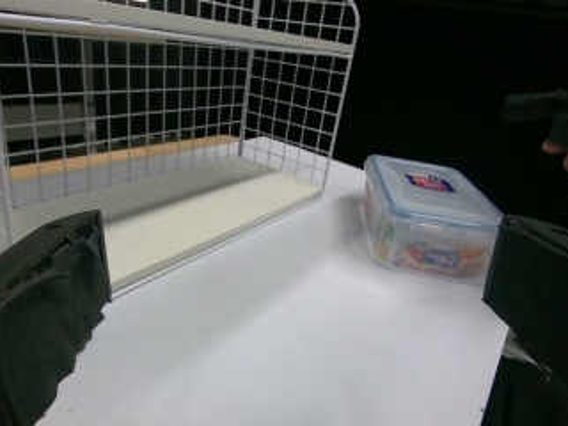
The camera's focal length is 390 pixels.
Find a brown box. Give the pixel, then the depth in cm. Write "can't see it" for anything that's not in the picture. can't see it
Point to the box. Write "can't see it" for anything that's not in the picture. 426,215
Taking depth into account, what's the distance between the spot at 307,281 and the spot at 268,256? Use cm. about 5.0 cm
Now find how far the spot at 526,281 is from the spot at 490,357. Use cm. about 25.8 cm
